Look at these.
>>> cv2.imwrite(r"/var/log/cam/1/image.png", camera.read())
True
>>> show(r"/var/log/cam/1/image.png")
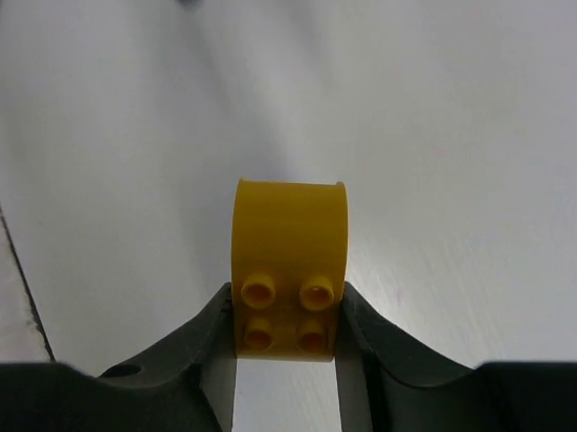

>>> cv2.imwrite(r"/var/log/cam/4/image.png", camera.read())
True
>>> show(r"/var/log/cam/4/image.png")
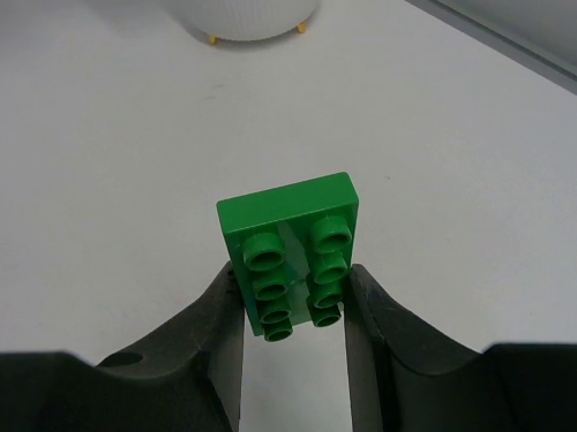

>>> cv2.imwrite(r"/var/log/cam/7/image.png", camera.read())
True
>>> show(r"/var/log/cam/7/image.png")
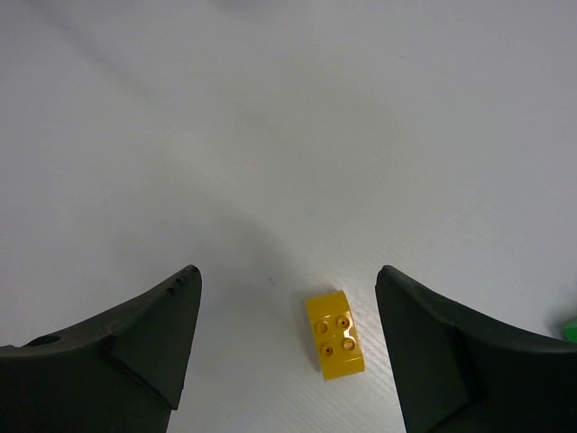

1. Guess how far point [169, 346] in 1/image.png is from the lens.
8.8 centimetres or so.
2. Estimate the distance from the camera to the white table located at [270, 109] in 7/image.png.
Somewhere near 33.9 centimetres.
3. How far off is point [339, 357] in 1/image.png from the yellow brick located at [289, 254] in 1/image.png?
Best guess: 3.5 centimetres.
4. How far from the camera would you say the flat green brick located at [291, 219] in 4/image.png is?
Around 10.1 centimetres.
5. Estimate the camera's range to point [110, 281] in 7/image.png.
The camera is 30.4 centimetres from point [110, 281] in 7/image.png.
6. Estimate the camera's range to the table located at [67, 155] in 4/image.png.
Around 38.8 centimetres.
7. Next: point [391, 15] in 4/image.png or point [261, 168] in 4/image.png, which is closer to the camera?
The closer one is point [261, 168] in 4/image.png.
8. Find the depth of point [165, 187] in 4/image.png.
It's about 36.3 centimetres away.
